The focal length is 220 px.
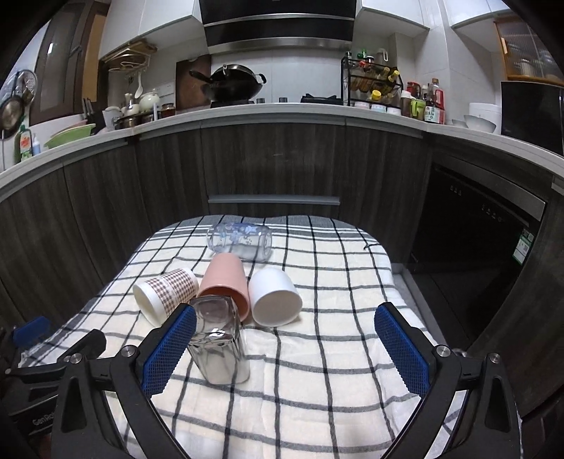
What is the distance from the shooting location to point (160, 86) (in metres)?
1.045

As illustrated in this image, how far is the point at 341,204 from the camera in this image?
0.913 metres

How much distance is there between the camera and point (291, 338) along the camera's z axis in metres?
0.271

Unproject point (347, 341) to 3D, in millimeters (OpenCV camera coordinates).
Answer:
(85, 131, 262)

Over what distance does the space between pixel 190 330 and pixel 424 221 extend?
1.011 metres

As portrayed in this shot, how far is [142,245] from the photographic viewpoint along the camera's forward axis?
1.549ft

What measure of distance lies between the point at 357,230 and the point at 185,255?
1.376 feet

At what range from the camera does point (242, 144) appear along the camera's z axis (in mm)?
803

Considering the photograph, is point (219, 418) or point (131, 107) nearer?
point (219, 418)

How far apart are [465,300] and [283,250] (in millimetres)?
642

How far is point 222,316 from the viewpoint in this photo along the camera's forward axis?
19.3 cm

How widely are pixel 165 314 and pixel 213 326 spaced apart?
0.126m

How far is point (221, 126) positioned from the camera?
2.501 feet

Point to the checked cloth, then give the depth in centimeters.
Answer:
[317, 370], 22.6 centimeters

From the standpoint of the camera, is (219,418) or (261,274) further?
(261,274)

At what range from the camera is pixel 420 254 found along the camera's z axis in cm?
87.3

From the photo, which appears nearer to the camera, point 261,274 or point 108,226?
point 261,274

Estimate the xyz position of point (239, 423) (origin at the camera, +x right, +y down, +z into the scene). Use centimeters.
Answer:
(-4.7, 18.7, 16.5)
